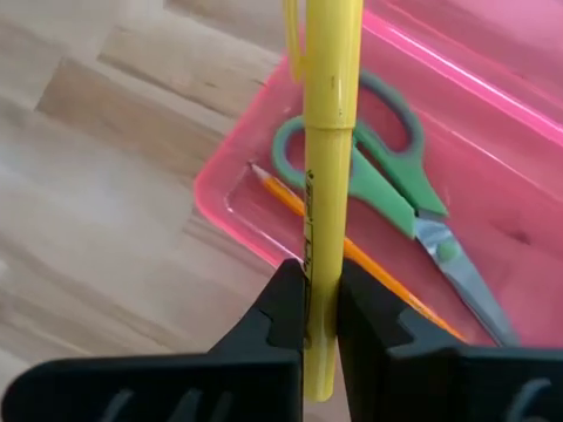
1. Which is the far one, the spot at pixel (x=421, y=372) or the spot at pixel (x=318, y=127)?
The spot at pixel (x=318, y=127).
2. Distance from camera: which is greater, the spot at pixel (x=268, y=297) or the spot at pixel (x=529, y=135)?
The spot at pixel (x=529, y=135).
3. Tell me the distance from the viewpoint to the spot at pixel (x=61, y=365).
3.5 cm.
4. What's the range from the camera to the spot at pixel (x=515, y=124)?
20.1 cm.
